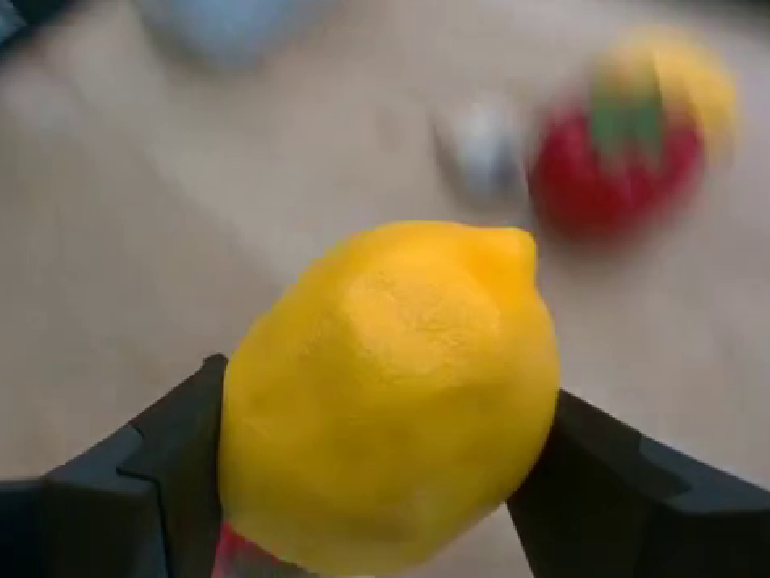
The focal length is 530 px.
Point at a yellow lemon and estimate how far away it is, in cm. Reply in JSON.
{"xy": [389, 397], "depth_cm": 6.9}
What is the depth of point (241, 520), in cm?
8.2
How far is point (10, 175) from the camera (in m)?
0.374
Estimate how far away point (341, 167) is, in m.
0.316
